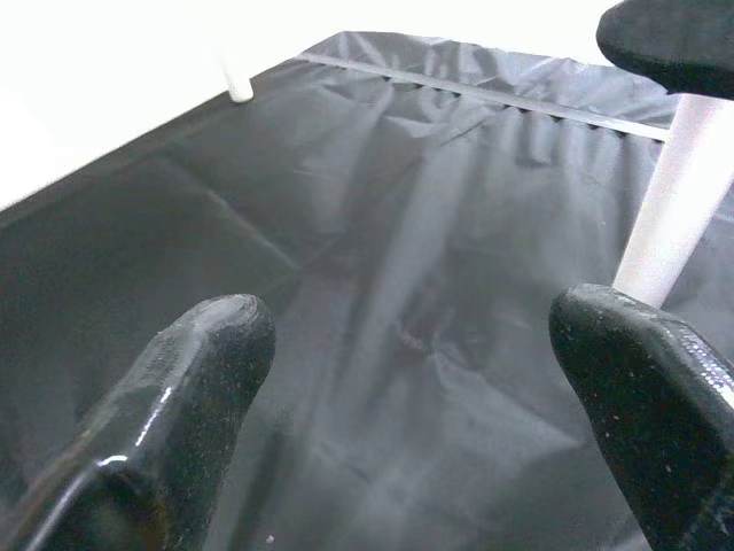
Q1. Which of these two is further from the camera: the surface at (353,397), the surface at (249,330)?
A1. the surface at (353,397)

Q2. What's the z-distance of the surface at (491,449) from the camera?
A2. 0.221 m

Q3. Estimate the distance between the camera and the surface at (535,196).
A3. 0.345 m

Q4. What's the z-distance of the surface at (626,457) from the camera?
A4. 0.076 m

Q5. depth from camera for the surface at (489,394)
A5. 0.240 m

